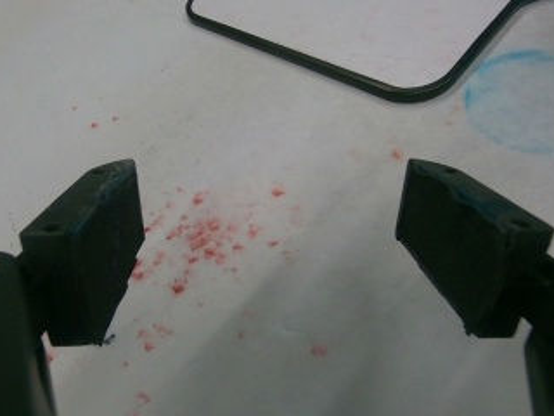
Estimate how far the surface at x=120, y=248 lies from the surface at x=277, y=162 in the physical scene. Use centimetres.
~7.7 cm

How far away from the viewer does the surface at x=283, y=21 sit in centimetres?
The camera is 19.2 cm from the surface at x=283, y=21.

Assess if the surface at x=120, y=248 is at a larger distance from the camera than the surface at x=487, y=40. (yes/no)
No.

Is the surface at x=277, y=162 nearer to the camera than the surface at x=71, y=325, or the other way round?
The surface at x=71, y=325, I think.

